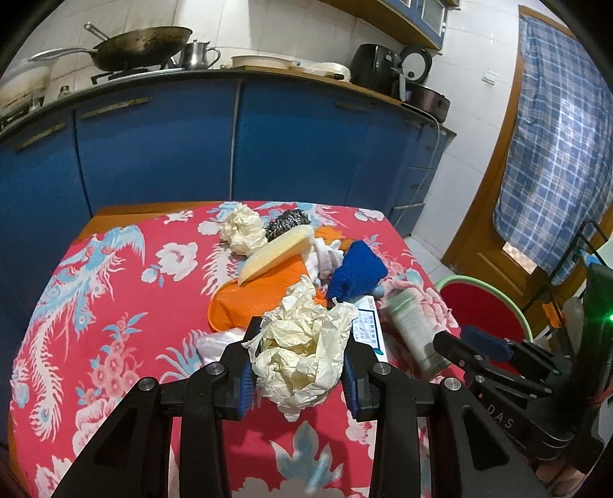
Between the point at (291, 94) and the crumpled cream paper at (303, 349), what's closest to the camera? crumpled cream paper at (303, 349)
How far away does the point at (294, 408) sit from the point where this was shot in m? 0.086
Say how far the crumpled cream paper at (303, 349) is from the point at (472, 139). Measure in m. 1.493
So how much further back is the point at (427, 361) than the point at (211, 416), then in m? 0.133
